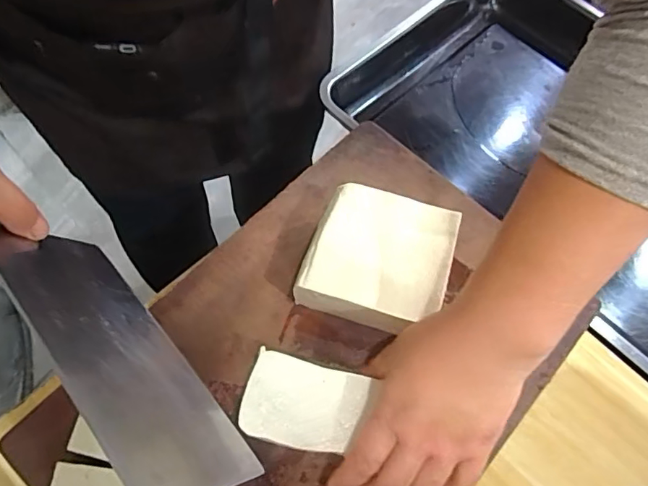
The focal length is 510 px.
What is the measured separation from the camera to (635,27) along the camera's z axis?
0.26 metres

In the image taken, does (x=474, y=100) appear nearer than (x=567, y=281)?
No

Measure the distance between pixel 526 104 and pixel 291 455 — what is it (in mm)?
552

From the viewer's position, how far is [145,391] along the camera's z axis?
0.31 m

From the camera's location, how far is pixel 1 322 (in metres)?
0.72

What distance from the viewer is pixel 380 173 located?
0.53m

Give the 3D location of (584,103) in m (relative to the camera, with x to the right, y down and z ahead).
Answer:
(0.142, -0.076, 0.279)

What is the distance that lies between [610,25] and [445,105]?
448mm

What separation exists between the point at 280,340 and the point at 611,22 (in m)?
0.34

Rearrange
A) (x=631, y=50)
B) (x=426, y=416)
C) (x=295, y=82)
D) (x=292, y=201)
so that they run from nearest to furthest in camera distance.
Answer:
(x=631, y=50) < (x=426, y=416) < (x=292, y=201) < (x=295, y=82)

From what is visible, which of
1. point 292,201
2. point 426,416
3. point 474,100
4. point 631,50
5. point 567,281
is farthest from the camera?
point 474,100

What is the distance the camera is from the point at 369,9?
5.970 feet

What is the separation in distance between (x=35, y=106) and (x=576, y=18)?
28.18 inches

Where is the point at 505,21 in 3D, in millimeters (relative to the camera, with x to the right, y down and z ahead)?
(273, -333, 772)

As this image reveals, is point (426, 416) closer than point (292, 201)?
Yes

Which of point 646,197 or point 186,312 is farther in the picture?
point 186,312

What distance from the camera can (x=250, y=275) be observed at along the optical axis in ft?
1.57

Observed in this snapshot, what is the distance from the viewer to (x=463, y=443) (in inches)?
13.37

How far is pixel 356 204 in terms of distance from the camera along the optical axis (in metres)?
0.45

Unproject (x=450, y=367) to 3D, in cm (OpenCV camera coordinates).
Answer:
(8.0, 7.9, 32.6)

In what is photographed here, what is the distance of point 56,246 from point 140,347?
0.10 metres

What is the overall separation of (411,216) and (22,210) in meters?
0.29

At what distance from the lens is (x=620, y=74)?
0.860ft
